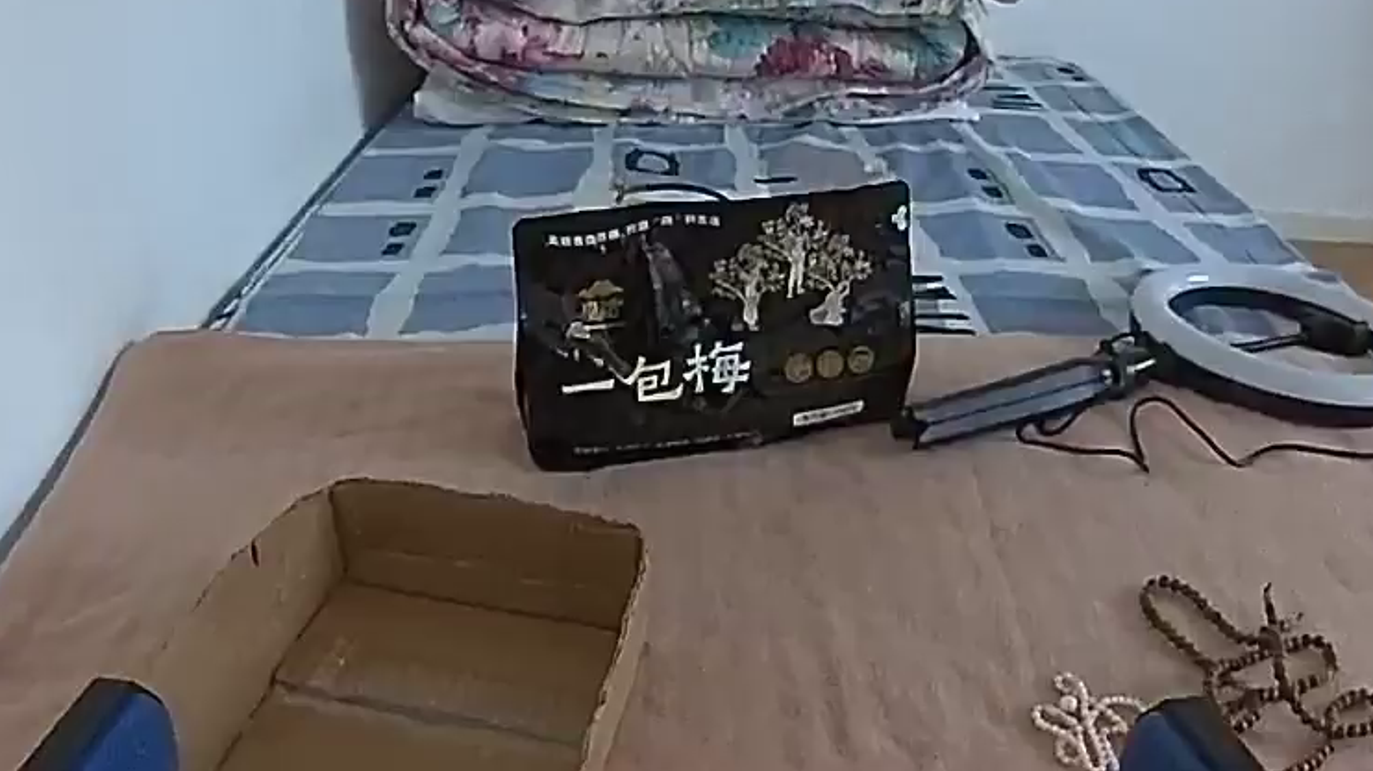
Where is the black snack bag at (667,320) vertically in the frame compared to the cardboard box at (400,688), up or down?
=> up
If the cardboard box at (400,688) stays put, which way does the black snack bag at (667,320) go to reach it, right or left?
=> left
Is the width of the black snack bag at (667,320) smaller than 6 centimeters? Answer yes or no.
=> No.
